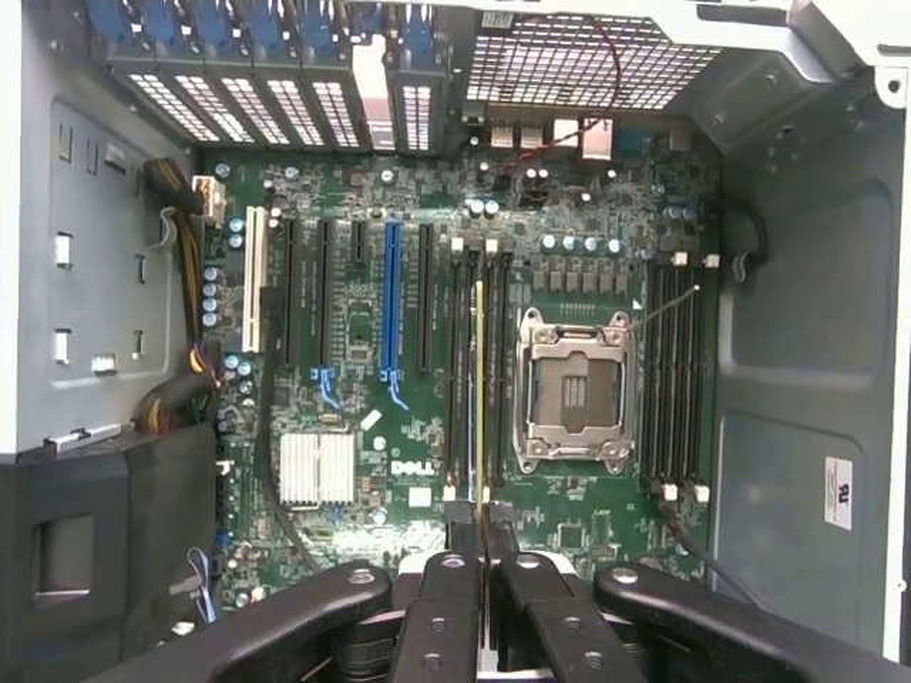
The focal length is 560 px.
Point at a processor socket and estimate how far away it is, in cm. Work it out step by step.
Location: (574, 369)
Edge pixels: (572, 460), (576, 325)
Apparent size = √((576 − 572)² + (460 − 325)²) = 135 px
Real size ≈ 8.4 cm
Depth = focal length × real size / apparent size = 560 × 8.4 / 135 = 34.8 cm
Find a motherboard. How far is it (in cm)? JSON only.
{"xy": [473, 356], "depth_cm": 34.7}
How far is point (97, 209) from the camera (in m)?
0.24
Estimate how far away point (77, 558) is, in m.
0.21
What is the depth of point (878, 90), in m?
0.21
